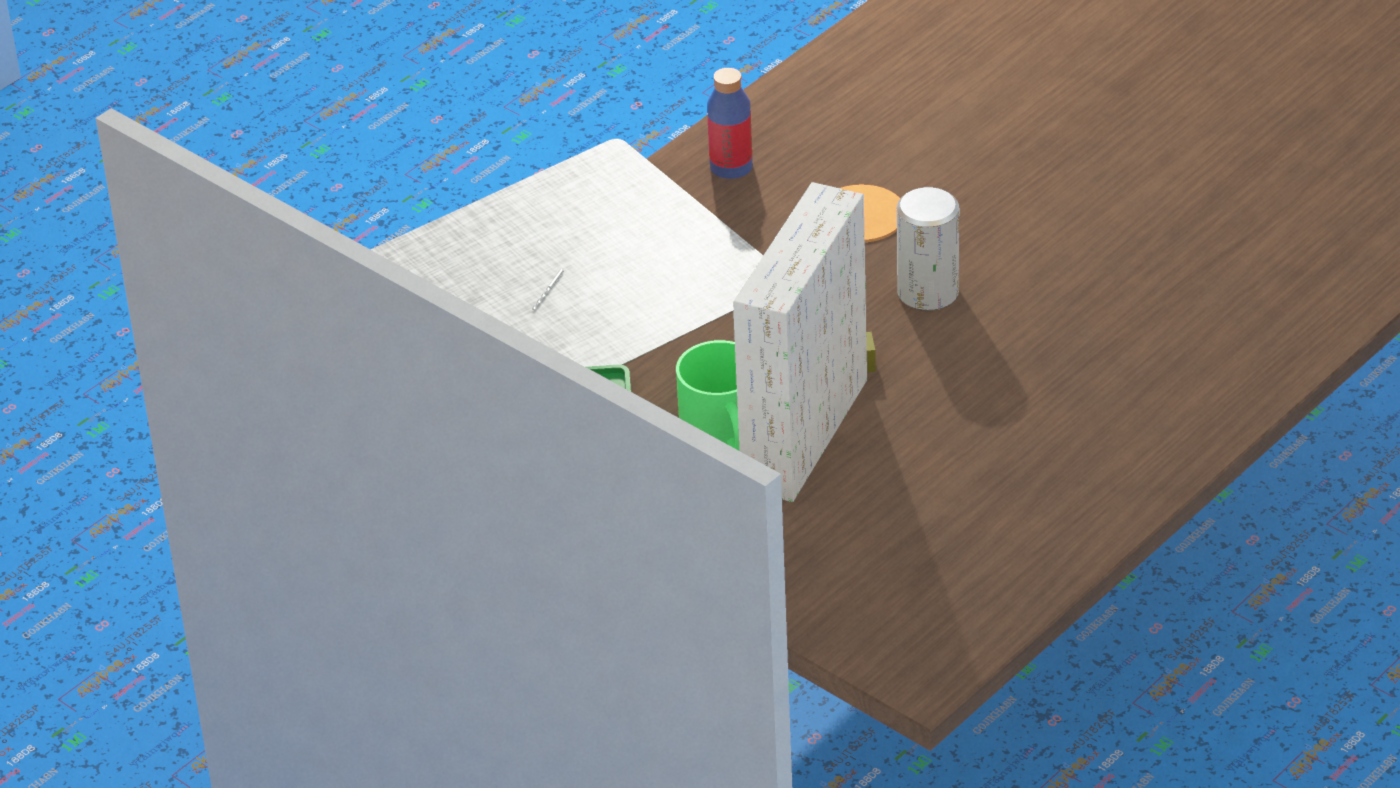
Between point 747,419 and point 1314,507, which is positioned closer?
point 747,419

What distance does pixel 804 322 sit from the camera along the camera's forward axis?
391.7 cm

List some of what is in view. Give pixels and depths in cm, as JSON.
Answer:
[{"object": "bottle", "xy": [729, 126], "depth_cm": 438.6}, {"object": "can", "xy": [928, 249], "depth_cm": 418.3}]

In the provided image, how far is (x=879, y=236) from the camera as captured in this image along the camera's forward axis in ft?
14.230

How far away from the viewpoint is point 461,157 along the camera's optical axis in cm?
552.6

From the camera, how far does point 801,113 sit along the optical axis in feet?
14.834

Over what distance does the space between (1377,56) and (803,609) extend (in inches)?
44.12

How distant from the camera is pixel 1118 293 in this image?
425.2cm

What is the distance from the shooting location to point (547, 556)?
3.616m

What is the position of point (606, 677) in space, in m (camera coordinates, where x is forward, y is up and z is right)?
(3.657, -0.262, -0.086)

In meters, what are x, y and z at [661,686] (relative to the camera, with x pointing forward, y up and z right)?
(3.600, -0.266, -0.035)

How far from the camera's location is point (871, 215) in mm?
4366

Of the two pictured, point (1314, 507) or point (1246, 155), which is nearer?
point (1246, 155)

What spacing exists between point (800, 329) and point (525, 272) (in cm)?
50.6

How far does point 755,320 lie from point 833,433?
0.254m

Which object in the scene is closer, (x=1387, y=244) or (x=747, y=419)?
(x=747, y=419)

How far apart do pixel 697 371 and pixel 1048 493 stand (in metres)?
0.386

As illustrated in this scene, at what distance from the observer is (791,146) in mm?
4475
